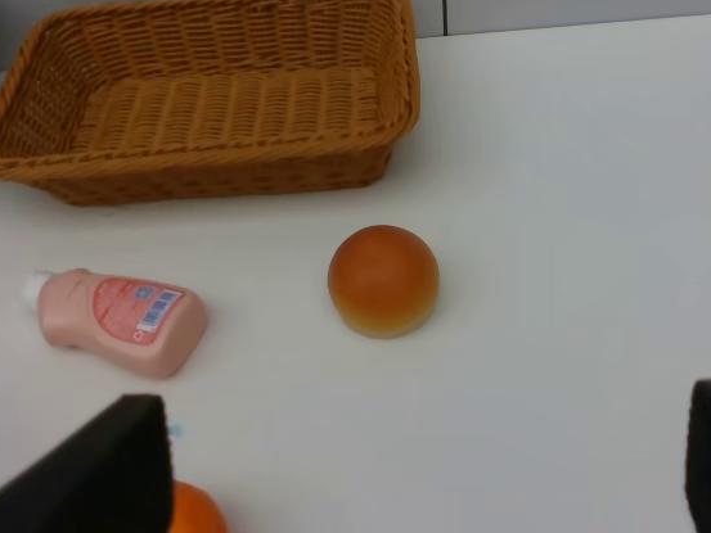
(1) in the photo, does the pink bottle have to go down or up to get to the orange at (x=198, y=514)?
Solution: down
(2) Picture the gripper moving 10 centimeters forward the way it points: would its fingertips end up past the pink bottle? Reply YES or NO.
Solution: NO.
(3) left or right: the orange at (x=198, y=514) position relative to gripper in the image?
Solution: left
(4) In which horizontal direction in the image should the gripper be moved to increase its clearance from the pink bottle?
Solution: right
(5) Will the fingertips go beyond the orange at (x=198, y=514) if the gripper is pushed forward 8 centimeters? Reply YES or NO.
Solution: NO.
